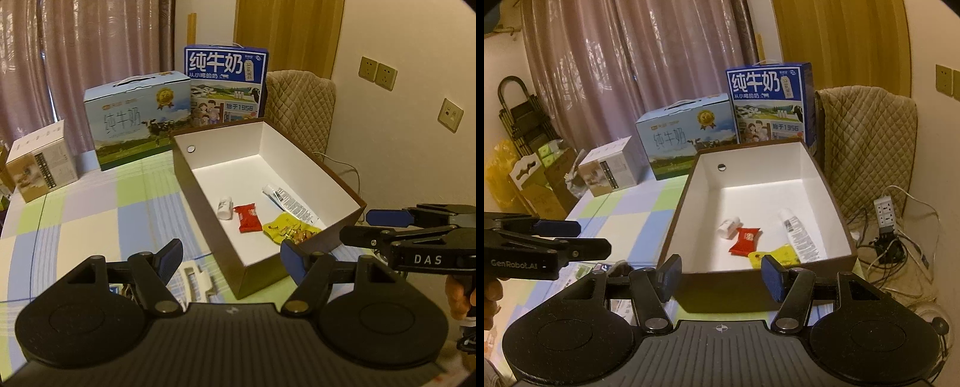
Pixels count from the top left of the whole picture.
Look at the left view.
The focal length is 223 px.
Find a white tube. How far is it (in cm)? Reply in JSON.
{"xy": [290, 203], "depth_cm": 47.2}
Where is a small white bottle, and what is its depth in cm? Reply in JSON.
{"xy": [225, 207], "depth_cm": 43.1}
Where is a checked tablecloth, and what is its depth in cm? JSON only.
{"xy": [89, 214], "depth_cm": 41.2}
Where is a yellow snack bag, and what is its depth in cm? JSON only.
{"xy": [290, 229], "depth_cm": 42.0}
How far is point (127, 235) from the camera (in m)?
0.39
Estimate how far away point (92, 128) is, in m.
0.43
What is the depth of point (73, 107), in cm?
107.5
